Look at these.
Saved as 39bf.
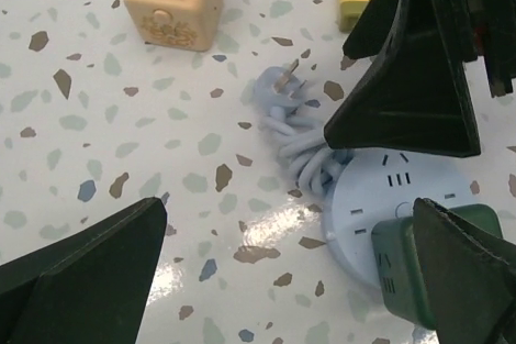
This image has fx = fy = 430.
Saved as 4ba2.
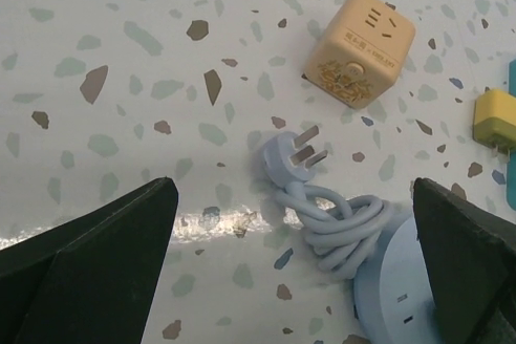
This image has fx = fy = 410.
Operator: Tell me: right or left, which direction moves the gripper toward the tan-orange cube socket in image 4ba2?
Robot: Right
